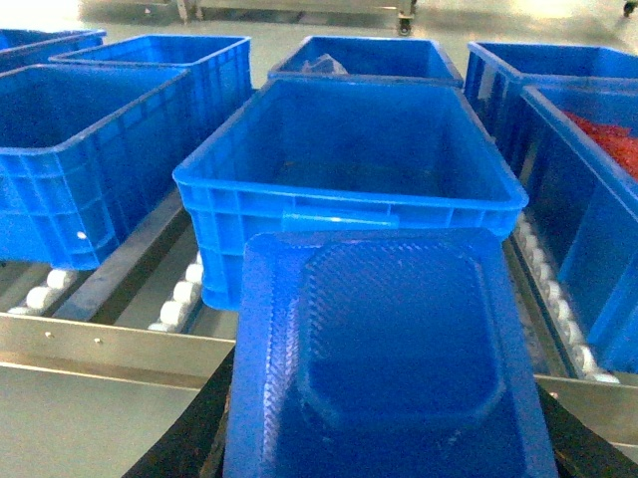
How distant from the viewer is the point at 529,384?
63 millimetres

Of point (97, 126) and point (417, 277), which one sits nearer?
point (417, 277)

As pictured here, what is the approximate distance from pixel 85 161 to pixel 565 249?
0.59 meters

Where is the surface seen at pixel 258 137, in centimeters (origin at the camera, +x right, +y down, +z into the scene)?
(-10.3, -16.2, 59.7)

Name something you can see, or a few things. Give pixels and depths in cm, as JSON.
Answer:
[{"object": "empty blue bin", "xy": [340, 205], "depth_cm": 35.3}, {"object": "bottom shelf", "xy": [100, 344], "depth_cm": 42.4}]

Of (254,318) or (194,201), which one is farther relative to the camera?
(194,201)

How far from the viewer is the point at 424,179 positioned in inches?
28.36

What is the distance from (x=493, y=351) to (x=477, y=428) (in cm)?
1.2

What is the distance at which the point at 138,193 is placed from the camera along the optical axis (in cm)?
58.6

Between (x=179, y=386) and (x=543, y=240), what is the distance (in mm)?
526

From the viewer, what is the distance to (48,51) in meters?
1.00

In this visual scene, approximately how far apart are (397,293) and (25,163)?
487 mm

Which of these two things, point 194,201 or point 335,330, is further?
point 194,201

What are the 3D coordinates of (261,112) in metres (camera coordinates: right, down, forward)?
(-0.100, -0.204, 0.607)

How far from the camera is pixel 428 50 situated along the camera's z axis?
1.05m

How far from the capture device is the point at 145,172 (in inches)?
23.75

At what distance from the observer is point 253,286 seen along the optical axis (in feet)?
0.21

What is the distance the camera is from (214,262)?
417 mm
